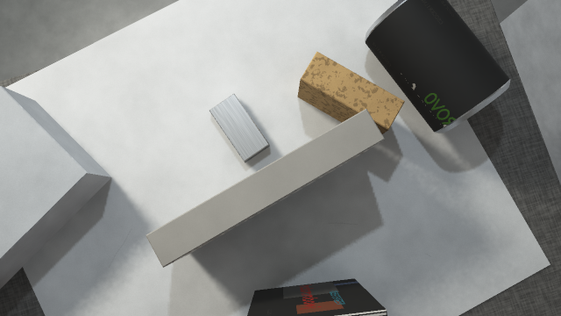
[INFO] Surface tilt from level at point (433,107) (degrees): 64
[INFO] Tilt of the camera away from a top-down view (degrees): 6
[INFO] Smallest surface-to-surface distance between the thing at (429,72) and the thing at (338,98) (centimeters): 1.5
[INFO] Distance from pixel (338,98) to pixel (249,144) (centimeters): 9.6
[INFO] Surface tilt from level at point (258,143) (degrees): 1
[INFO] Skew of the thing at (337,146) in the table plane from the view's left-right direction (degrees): 30
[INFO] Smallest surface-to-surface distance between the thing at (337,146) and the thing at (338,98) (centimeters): 0.3
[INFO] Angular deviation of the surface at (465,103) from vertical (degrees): 63
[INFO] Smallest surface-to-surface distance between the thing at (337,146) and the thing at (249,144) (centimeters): 2.1
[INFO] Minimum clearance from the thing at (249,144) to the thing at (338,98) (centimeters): 4.8
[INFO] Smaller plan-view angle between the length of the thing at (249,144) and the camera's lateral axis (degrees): 55
